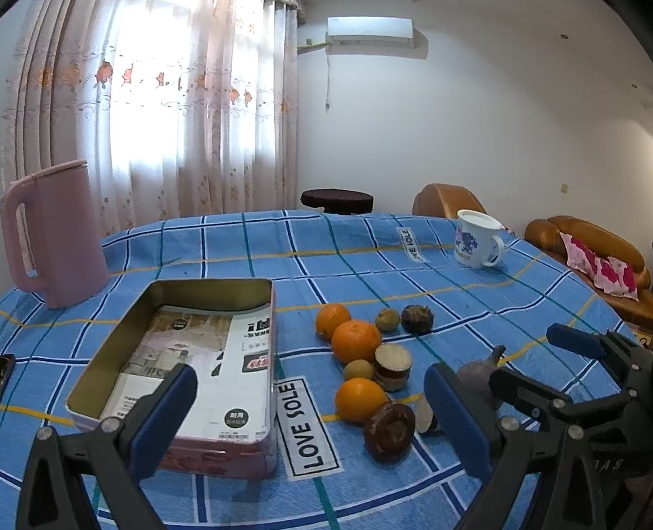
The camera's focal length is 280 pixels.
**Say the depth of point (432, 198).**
It's about 160.9 centimeters away.

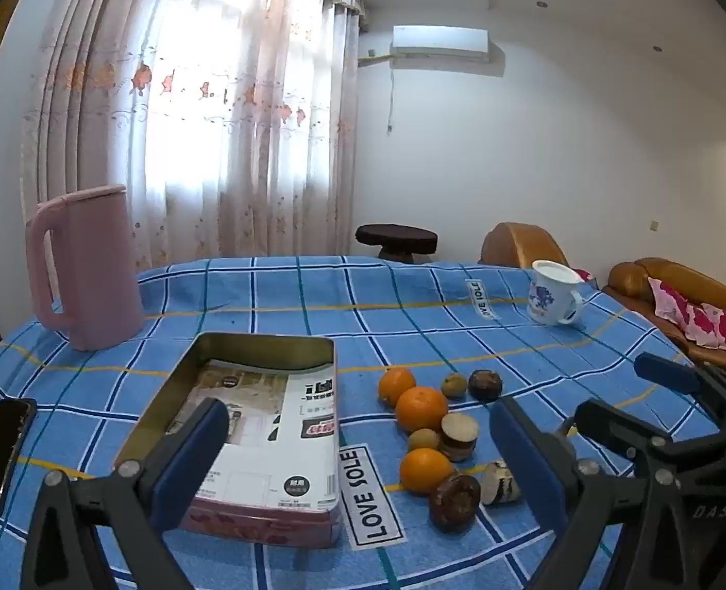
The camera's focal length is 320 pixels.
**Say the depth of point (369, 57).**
It's about 221.8 centimeters away.

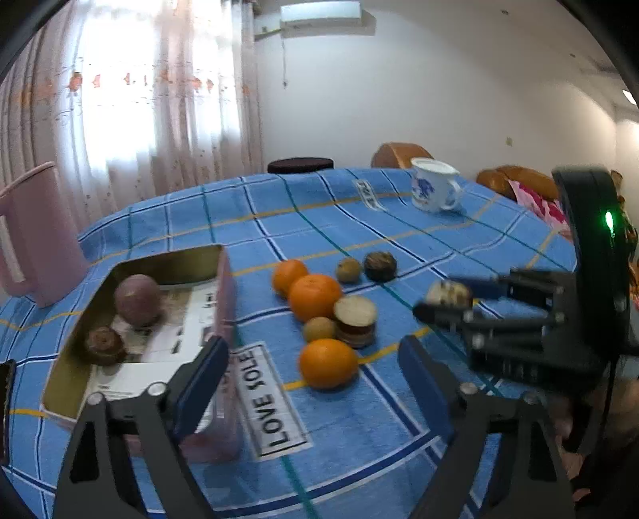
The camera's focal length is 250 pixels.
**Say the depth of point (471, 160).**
It's about 212.5 centimeters away.

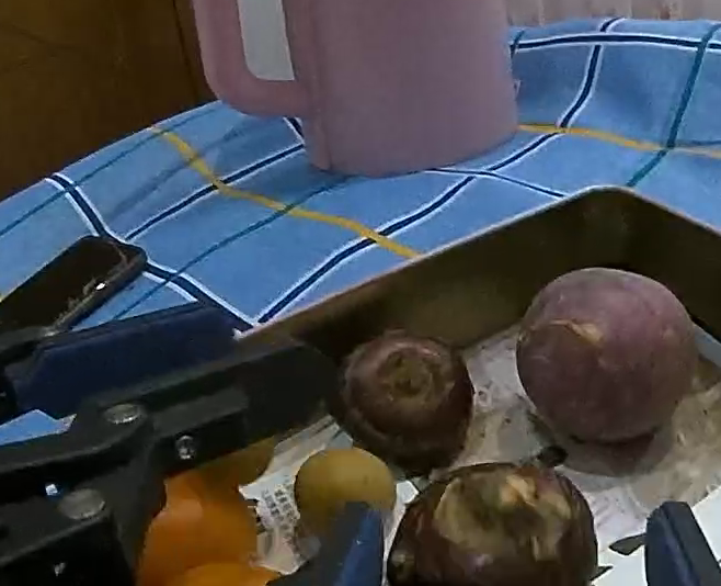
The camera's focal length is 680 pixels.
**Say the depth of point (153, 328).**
It's about 15.9 centimeters away.

